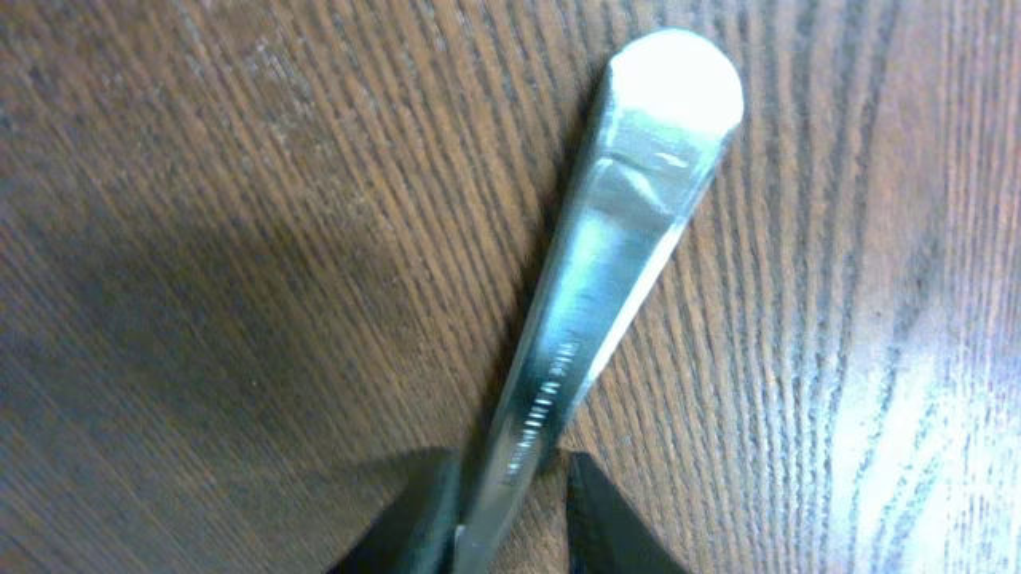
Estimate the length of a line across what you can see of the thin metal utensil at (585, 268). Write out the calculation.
Actual size ≈ 9.1 cm
Opposite edges: (464, 511), (701, 38)
Size in the image = √((701 - 464)² + (511 - 38)²) = 529 px
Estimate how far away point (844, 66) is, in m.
0.073
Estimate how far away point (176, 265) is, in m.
0.078
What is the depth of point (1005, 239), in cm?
8.7
